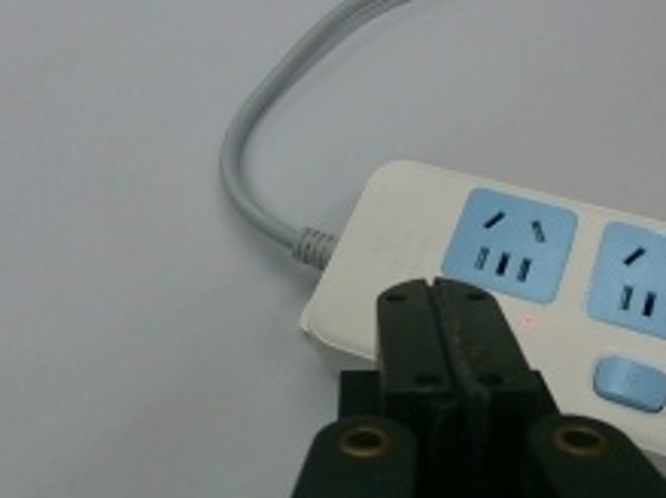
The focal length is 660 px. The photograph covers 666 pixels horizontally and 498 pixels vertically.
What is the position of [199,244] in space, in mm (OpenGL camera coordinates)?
(-49, 1, -249)

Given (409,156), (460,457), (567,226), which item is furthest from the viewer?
(409,156)

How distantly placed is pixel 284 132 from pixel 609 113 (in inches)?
5.10

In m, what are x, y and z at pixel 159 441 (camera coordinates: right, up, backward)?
(-0.055, -0.061, -0.210)

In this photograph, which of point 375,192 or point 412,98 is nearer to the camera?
point 375,192

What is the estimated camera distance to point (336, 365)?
0.203 meters

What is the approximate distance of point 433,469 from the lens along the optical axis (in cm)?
7.9

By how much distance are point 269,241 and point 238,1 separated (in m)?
0.139

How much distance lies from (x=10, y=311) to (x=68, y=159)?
0.070m

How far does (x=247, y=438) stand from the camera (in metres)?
0.206

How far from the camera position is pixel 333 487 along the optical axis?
64 millimetres

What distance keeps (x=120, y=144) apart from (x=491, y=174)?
0.498 ft

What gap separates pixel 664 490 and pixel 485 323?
43 millimetres

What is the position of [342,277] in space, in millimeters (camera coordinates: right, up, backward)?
(3, -9, -199)

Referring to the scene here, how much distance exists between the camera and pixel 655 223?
193mm

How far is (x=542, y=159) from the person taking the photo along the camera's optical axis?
24.8 cm

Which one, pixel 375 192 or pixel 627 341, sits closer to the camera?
pixel 627 341

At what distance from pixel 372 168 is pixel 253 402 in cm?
10.1

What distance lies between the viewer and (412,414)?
3.18 inches

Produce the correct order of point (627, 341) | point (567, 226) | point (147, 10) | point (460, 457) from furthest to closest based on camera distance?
point (147, 10)
point (567, 226)
point (627, 341)
point (460, 457)

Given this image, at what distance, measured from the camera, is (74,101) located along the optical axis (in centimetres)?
30.0

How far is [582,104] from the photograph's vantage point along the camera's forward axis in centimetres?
26.0

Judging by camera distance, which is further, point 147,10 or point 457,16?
point 147,10
